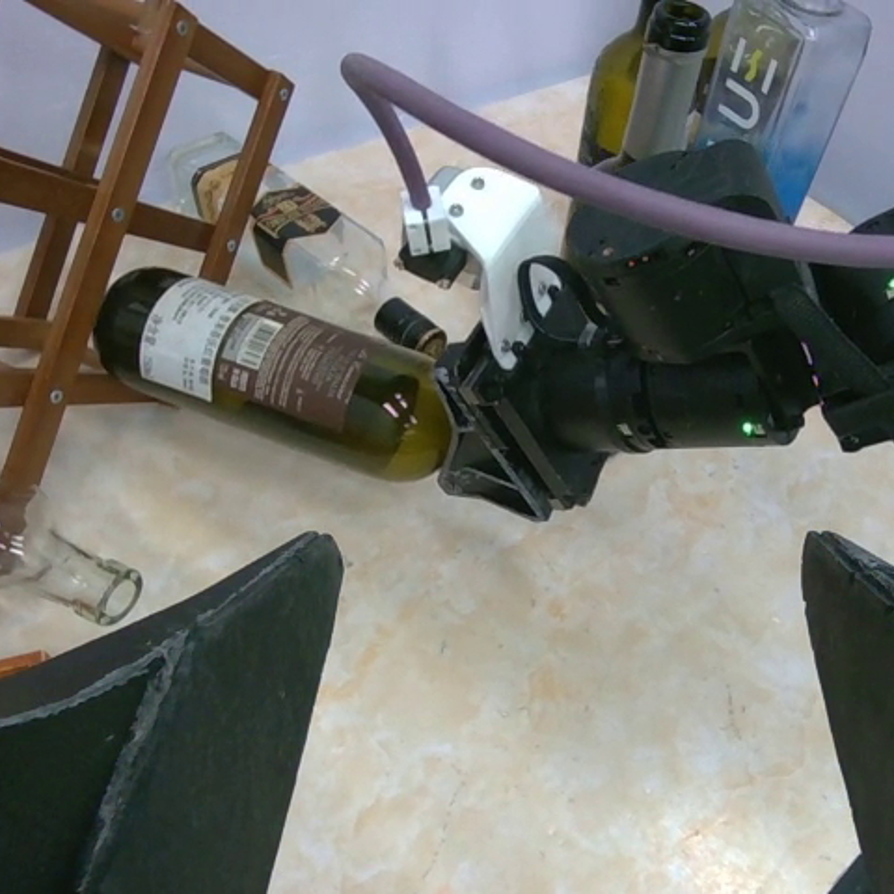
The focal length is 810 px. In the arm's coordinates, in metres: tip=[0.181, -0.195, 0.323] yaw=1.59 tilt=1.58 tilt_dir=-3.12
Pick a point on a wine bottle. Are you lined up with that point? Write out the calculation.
Wine bottle: at (306, 382)
Where the gripper would land if lowered straight down: below the image
Gap right in the image: about -0.116 m
Gap up in the image: about 0.216 m
Image right, in the arm's axes = (cos(yaw), sin(yaw)) = (cos(1.59), sin(1.59)) = (-0.019, 1.000)
Image up, in the arm's axes = (-sin(yaw), cos(yaw)) = (-1.000, -0.019)
Move = gap right * image right + gap up * image up = -0.116 * (-0.019, 1.000) + 0.216 * (-1.000, -0.019) = (-0.214, -0.120) m
Goal = tip + move = (0.181, -0.195) + (-0.214, -0.120) = (-0.033, -0.315) m
Distance to move = sqrt((-0.214)^2 + (-0.120)^2) = 0.245 m
Lined up (within 0.02 m)? 0.245 >= 0.02, so no
